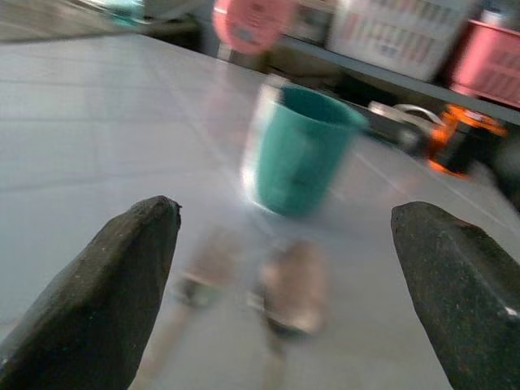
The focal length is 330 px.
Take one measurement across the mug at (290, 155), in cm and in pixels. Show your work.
Real size ≈ 11.1 cm
Endpoints: (265, 207), (321, 94)
Size in pixels = sqrt((321 - 265)^2 + (207 - 94)^2) = 126 px
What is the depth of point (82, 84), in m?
0.410
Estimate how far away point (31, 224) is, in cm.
20.4
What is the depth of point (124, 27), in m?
0.748
